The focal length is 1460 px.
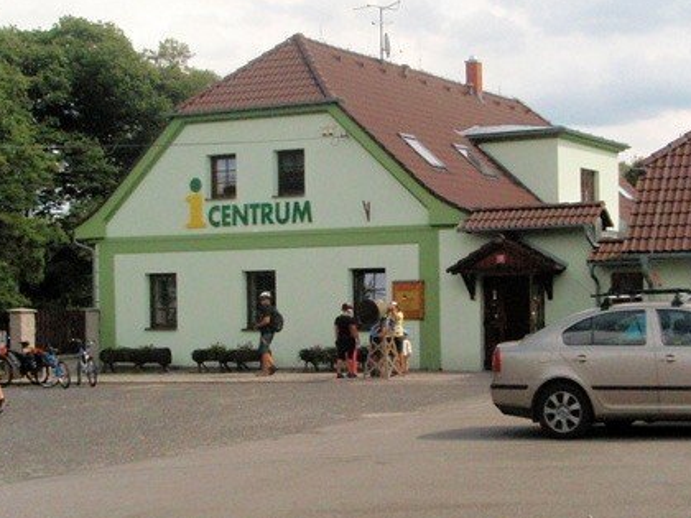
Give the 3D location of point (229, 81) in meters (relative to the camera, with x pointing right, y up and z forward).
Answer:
(-3.31, 5.08, 42.07)

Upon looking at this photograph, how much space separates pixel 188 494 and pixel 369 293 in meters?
25.9

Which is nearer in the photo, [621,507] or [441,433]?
[621,507]

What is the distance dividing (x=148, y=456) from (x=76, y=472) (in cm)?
165

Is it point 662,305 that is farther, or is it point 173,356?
point 173,356

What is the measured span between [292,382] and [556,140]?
605 inches

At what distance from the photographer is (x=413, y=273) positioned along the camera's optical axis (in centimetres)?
3763

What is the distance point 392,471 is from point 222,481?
162 cm

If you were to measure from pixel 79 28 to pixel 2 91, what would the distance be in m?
8.21

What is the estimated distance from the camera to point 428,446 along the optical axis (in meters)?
16.5

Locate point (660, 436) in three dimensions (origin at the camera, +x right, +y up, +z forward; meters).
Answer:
(3.60, -2.03, 16.57)

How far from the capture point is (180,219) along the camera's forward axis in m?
41.5

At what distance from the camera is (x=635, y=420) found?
1669 cm

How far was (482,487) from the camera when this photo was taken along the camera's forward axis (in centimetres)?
1225

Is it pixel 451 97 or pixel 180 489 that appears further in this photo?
pixel 451 97

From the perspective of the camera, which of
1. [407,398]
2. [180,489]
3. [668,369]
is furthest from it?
[407,398]

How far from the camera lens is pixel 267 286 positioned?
4022 centimetres

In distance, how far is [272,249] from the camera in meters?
40.0

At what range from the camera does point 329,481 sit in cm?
1337

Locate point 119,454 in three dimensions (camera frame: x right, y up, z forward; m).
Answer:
(-2.72, -2.36, 17.63)

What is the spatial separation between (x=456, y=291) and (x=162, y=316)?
9513 millimetres

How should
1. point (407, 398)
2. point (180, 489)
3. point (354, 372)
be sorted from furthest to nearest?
point (354, 372)
point (407, 398)
point (180, 489)

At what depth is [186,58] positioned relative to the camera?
73408 millimetres
